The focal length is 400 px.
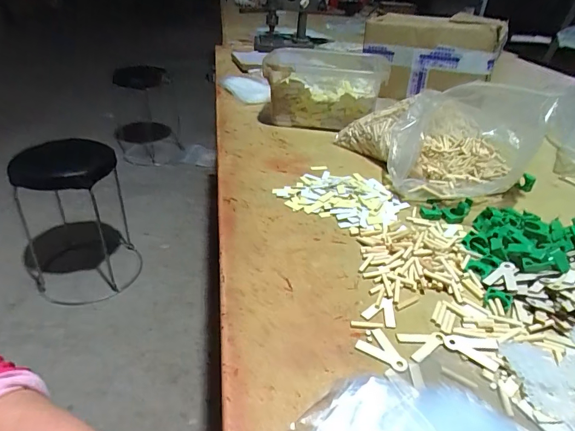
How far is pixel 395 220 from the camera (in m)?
0.522

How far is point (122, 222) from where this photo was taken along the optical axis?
159.9 cm

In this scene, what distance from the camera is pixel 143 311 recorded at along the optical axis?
1.242m

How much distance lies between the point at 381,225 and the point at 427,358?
7.87 inches

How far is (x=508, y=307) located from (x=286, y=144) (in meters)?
0.445

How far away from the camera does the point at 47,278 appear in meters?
1.346

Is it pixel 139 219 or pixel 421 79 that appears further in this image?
pixel 139 219

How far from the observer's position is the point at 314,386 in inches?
12.47

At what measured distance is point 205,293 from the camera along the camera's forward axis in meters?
1.299

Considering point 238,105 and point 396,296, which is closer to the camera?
point 396,296

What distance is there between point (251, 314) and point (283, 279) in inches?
2.41

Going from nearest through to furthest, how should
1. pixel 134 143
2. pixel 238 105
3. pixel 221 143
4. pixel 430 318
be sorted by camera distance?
pixel 430 318 < pixel 221 143 < pixel 238 105 < pixel 134 143

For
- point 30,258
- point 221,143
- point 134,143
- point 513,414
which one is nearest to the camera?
point 513,414

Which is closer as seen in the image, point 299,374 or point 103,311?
point 299,374

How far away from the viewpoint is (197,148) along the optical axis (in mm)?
2021

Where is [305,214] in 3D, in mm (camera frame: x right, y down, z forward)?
(24, -2, 527)

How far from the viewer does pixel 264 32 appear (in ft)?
4.583

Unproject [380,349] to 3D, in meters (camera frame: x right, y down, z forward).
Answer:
(0.082, 0.118, 0.348)

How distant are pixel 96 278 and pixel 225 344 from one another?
1185 millimetres

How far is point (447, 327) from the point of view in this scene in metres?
0.373

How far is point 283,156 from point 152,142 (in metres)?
1.602

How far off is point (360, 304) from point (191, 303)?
977mm

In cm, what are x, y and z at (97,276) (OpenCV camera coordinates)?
(-65.6, 21.0, 136.5)
